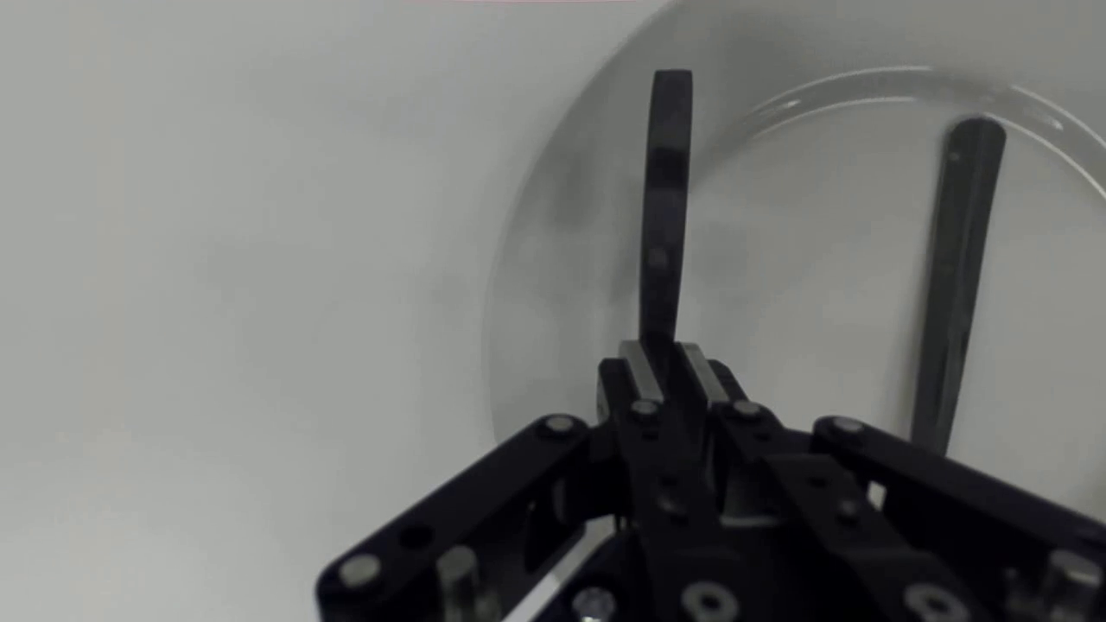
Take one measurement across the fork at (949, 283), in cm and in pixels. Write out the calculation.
True size ≈ 1.6 cm
Edges: (927, 279), (978, 289)
Size in the image = sqrt((978 - 927)^2 + (289 - 279)^2) = 52 px
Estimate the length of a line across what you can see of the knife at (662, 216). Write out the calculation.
True size ≈ 1.2 cm
Edges: (642, 215), (685, 218)
Size in the image = sqrt((685 - 642)^2 + (218 - 215)^2) = 43 px
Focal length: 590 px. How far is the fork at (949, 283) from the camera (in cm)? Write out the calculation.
Distance from the camera = focal length * true size / size in the image = 590 * 1.6 / 52 = 18.2 cm
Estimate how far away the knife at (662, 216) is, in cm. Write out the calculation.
Distance from the camera = focal length * true size / size in the image = 590 * 1.2 / 43 = 16.5 cm
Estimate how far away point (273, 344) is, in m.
0.225
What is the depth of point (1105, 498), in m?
0.198
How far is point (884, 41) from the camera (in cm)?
18.8
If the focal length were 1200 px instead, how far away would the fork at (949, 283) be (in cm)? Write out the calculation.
Distance from the camera = focal length * true size / size in the image = 1200 * 1.6 / 52 = 36.9 cm
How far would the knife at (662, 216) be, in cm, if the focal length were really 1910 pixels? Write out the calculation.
Distance from the camera = focal length * true size / size in the image = 1910 * 1.2 / 43 = 53.3 cm
